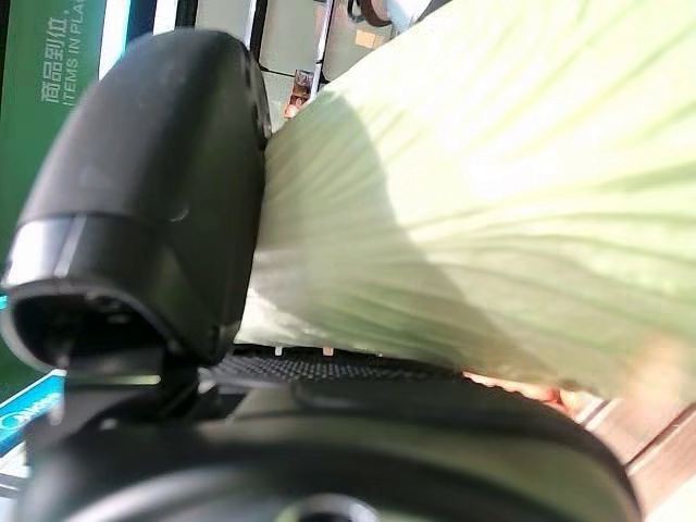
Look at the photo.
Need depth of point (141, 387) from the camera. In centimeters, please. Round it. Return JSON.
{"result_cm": 5}
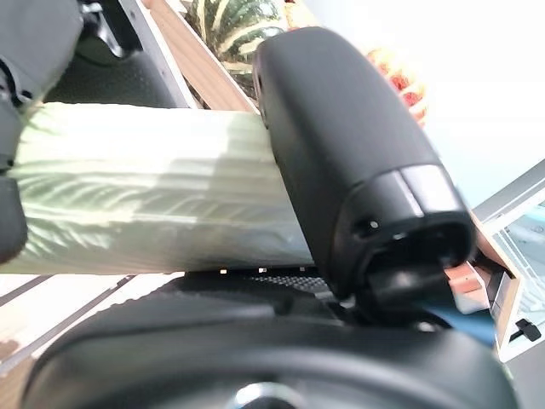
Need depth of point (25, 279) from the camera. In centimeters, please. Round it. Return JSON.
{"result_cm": 34}
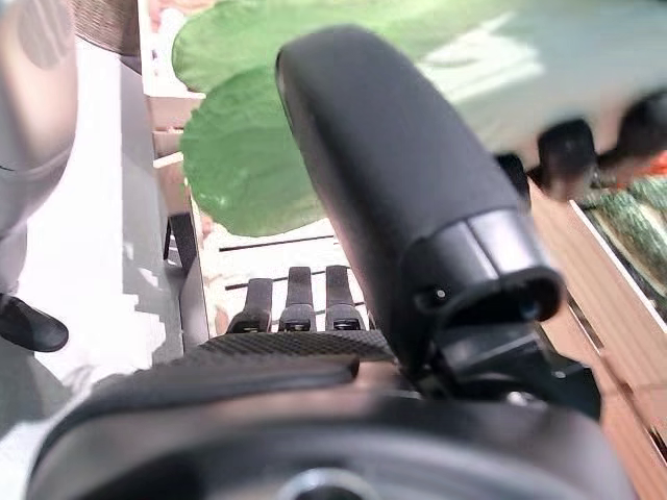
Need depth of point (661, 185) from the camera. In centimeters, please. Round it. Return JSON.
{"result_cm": 33}
